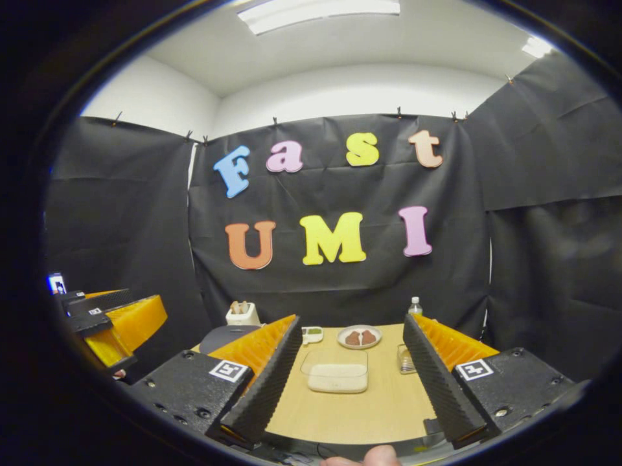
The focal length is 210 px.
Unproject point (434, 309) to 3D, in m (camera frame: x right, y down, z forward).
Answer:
(0.707, 0.522, 0.990)

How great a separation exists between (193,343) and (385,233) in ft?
4.764

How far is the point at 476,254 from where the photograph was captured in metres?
0.932

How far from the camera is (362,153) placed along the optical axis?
1.157 meters

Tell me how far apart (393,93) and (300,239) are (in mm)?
1737

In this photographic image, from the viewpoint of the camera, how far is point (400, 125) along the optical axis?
1132mm

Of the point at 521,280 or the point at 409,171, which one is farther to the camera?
the point at 409,171

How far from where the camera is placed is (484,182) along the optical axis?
90.9 cm

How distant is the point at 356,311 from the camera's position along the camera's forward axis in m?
1.106

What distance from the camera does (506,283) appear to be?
0.727 m

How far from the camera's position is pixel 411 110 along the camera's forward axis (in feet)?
3.729

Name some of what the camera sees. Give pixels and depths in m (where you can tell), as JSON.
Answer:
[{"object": "chopstick holder", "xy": [242, 313], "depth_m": 0.915}, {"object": "small glass", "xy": [407, 362]}, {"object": "rice box", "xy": [336, 371], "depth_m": 0.573}]

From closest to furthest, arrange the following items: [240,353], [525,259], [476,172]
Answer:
[240,353], [525,259], [476,172]

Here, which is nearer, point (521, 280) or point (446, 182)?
point (521, 280)

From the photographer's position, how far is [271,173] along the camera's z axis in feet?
3.968

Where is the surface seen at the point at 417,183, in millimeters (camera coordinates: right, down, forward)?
(620, -343, 1087)

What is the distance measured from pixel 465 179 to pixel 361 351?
125.5 cm

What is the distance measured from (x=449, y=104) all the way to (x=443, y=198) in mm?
1315
